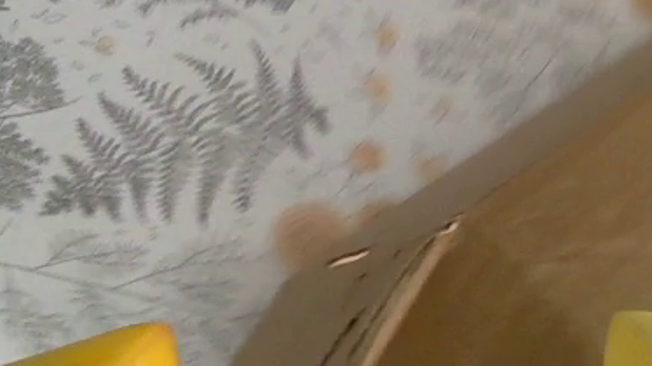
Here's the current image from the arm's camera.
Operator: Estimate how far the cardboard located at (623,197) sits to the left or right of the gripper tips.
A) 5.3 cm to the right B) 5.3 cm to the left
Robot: A)
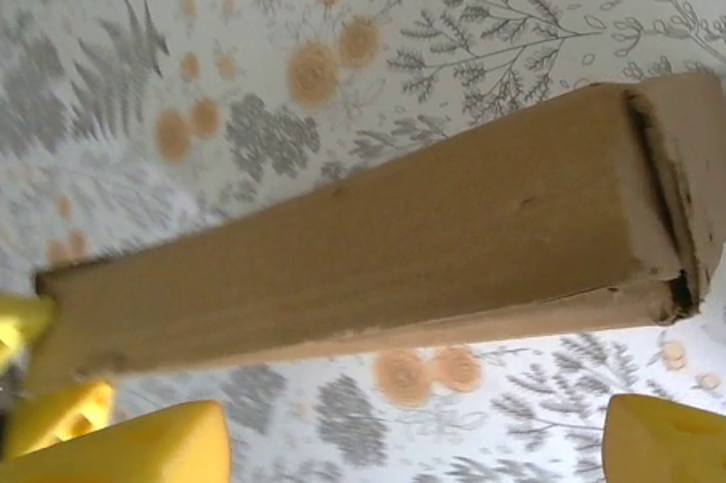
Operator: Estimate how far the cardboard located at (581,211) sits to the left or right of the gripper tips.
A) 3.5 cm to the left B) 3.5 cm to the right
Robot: B)
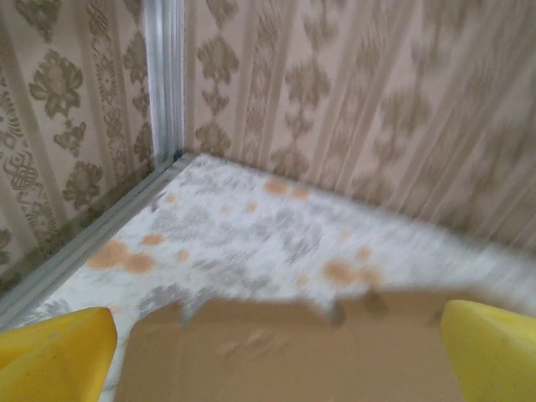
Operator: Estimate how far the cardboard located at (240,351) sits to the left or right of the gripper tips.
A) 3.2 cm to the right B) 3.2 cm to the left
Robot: B)
